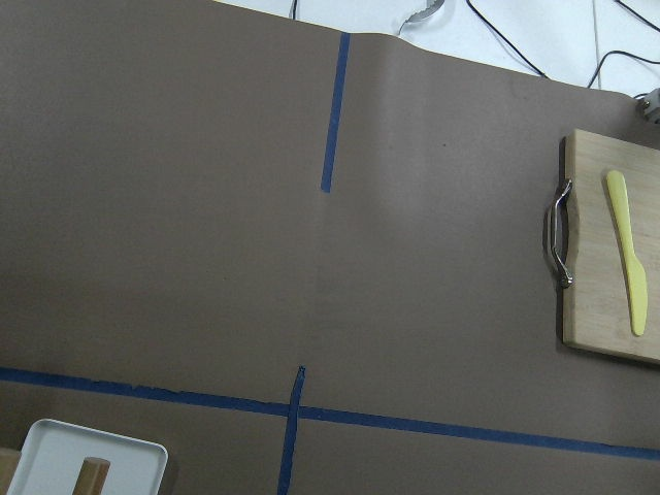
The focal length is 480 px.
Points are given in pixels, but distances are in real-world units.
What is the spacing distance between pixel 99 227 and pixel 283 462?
0.26 meters

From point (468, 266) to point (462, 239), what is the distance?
28 millimetres

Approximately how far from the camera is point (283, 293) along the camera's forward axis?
434 millimetres

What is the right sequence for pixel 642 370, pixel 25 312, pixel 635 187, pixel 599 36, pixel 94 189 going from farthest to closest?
pixel 599 36
pixel 635 187
pixel 642 370
pixel 94 189
pixel 25 312

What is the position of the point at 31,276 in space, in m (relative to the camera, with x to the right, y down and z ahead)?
(-0.250, 0.022, 0.400)

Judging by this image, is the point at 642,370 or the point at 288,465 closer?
the point at 288,465

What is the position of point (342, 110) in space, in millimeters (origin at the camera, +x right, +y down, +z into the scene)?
(13, -145, 499)

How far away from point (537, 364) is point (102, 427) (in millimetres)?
388

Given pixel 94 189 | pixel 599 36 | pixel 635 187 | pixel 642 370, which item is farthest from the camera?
pixel 599 36

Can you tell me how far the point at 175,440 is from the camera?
385 millimetres

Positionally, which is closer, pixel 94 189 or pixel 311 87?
pixel 94 189

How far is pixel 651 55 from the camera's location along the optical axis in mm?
752

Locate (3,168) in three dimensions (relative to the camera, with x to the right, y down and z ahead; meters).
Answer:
(-0.288, -0.072, 0.421)

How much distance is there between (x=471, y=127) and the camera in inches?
20.57

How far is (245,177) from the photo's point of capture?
45.9cm

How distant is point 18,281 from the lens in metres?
0.40

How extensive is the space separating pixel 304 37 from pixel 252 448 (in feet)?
1.35

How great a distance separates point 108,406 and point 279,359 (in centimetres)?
14.1

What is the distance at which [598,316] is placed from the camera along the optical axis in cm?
47.0

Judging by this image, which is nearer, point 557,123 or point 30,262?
point 30,262

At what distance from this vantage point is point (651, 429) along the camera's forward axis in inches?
18.13

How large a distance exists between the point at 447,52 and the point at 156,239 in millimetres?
487

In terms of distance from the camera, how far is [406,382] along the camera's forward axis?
432 mm
